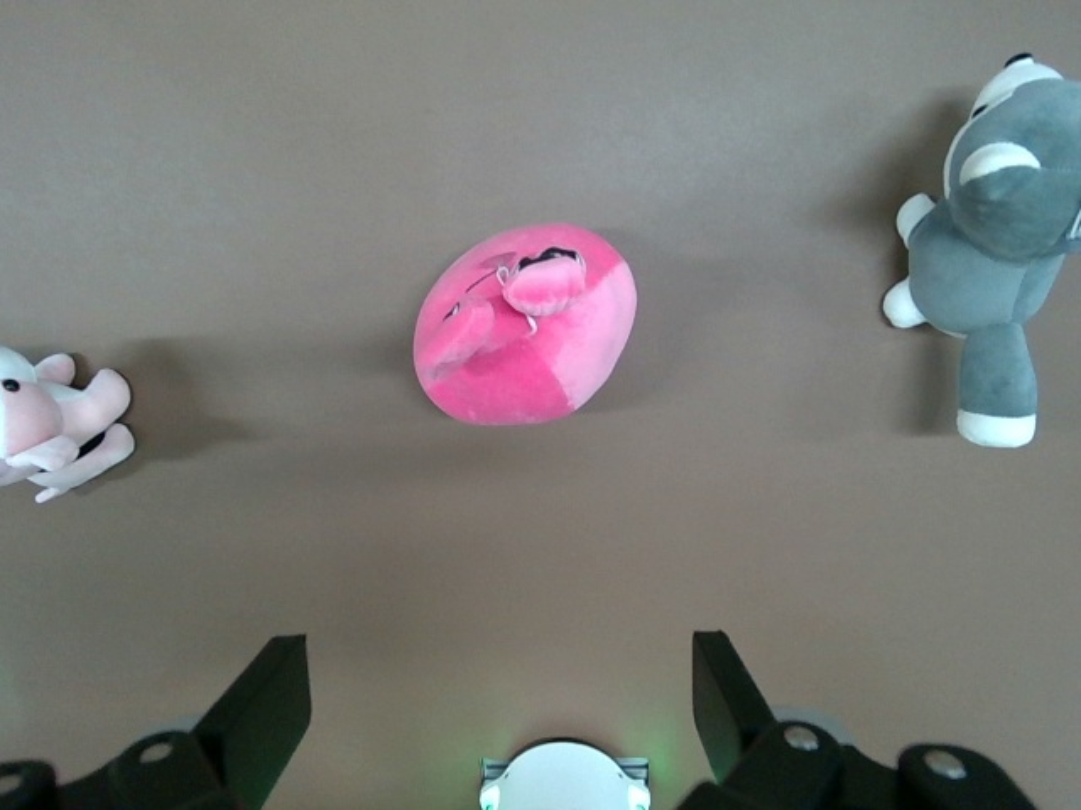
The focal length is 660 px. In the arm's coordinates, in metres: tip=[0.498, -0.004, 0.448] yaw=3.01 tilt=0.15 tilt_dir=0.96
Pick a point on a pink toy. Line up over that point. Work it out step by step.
Pink toy: at (524, 324)
Where the gripper would land: (555, 382)
Gap right in the picture ~ -0.019 m
Gap up in the picture ~ 0.045 m
Picture right, in the arm's axes = (cos(yaw), sin(yaw)) = (cos(3.01), sin(3.01)) = (-0.991, 0.131)
Picture up, in the arm's axes = (-sin(yaw), cos(yaw)) = (-0.131, -0.991)
Move = gap right * picture right + gap up * picture up = -0.019 * (-0.991, 0.131) + 0.045 * (-0.131, -0.991) = (0.013, -0.047) m
Target = tip + move = (0.498, -0.004) + (0.013, -0.047) = (0.511, -0.051) m
Distance to move = sqrt(0.013**2 + (-0.047)**2) = 0.049 m
Already lined up (within 0.02 m)? 0.049 >= 0.02, so no
